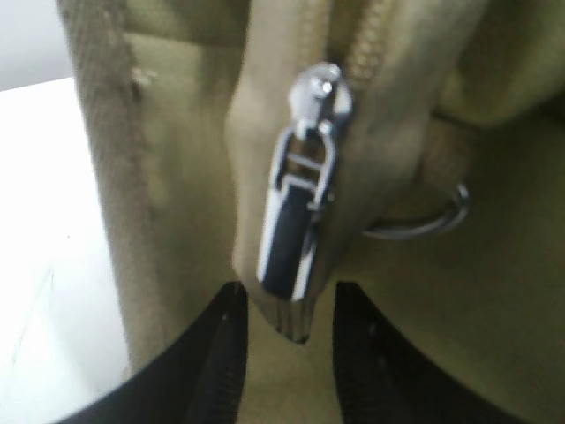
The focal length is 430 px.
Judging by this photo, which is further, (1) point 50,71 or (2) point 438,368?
(1) point 50,71

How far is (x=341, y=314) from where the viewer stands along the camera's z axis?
0.340 feet

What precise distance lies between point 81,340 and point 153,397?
140 millimetres

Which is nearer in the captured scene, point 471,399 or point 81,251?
point 471,399

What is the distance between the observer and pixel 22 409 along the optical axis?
0.163m

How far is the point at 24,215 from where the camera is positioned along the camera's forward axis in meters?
0.242

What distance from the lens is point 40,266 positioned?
21.6 centimetres

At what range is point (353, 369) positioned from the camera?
0.308 feet

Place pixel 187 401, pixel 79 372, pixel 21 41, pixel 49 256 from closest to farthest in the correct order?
pixel 187 401, pixel 79 372, pixel 49 256, pixel 21 41

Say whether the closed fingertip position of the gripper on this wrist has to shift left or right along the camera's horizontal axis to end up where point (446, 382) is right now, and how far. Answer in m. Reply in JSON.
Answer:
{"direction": "right", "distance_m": 0.025}

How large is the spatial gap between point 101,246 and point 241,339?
0.152 m

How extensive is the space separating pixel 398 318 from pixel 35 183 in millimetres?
232

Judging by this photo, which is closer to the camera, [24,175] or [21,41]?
[24,175]

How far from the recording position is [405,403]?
0.066 m

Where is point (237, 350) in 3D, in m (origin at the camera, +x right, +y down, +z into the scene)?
(-0.010, 0.035, 0.099)

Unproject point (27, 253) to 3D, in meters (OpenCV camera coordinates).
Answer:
(-0.128, 0.029, 0.221)

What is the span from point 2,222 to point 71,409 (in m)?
0.121

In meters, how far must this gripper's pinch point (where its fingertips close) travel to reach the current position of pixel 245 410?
0.043

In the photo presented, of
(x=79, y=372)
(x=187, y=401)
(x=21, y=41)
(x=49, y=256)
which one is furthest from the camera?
(x=21, y=41)

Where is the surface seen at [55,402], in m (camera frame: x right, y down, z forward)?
(-0.086, 0.078, 0.167)

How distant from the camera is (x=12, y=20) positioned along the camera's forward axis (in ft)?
1.195

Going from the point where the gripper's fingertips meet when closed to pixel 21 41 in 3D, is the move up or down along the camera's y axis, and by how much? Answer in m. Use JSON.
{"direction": "up", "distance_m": 0.165}

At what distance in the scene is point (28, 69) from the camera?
392mm

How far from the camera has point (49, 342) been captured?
186mm

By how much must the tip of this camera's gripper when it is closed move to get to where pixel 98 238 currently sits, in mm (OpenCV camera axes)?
(-101, -10, 113)

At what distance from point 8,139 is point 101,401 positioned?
288mm

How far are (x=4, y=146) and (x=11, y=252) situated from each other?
10.3 centimetres
